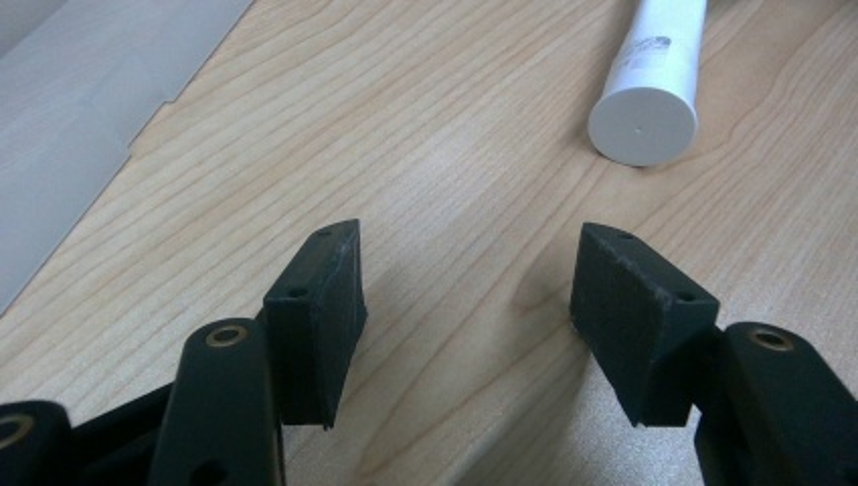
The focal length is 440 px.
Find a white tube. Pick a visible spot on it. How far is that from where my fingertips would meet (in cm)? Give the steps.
Where the fingertips would meet: at (466, 272), depth ≈ 11.4 cm
White tube: at (652, 86), depth ≈ 10.8 cm
Forward = object depth - fingertip depth = 10.8 - 11.4 = -0.6 cm
Right of the fingertips ≈ 4.6 cm
Down from the fingertips ≈ -4.6 cm
Straight-line distance = √(forward² + right² + down²) = √((-0.6)² + 4.6² + (-4.6)²) = 6.5 cm
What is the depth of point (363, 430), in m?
0.095
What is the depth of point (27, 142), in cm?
13.4
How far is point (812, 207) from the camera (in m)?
0.123
